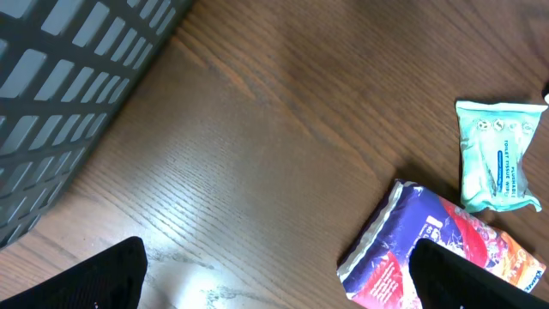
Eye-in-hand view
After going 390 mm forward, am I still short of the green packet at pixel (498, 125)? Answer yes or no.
No.
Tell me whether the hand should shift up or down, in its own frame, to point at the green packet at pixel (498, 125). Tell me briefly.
Shift down.
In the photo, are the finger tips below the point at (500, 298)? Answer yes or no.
No.
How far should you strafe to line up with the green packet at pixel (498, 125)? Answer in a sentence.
Compared with the fingertips, the green packet at pixel (498, 125) sits off to the side by 235 mm right.
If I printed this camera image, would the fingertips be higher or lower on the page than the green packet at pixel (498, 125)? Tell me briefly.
In the camera image, the fingertips appear lower than the green packet at pixel (498, 125).
